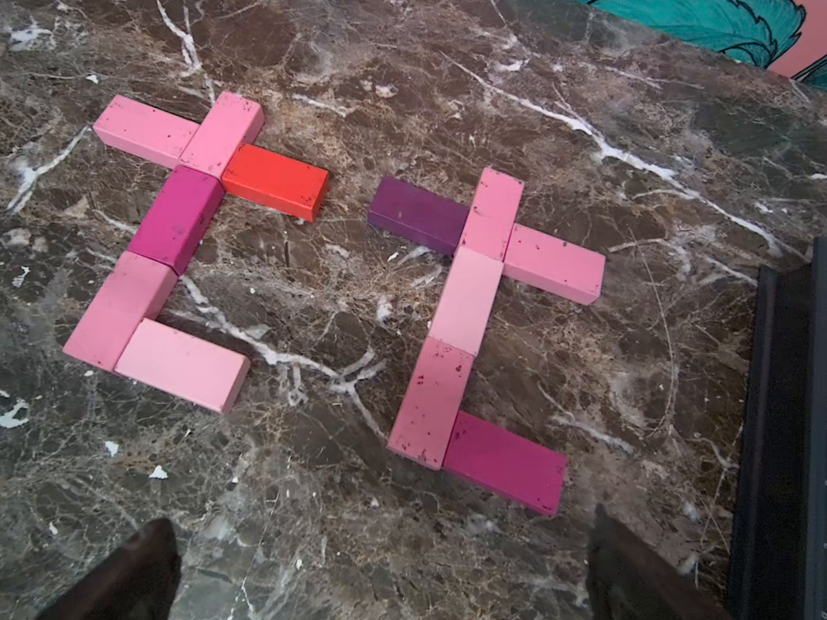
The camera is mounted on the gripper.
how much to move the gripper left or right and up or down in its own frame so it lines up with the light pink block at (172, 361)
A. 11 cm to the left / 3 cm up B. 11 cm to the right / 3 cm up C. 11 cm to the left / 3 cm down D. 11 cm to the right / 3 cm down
C
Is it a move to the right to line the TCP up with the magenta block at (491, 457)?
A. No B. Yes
B
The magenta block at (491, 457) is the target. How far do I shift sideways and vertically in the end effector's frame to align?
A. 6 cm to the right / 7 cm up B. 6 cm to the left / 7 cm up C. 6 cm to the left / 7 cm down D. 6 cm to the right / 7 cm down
D
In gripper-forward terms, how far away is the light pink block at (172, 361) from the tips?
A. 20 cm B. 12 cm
B
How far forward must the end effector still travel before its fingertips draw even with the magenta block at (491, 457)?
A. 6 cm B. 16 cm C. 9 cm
C
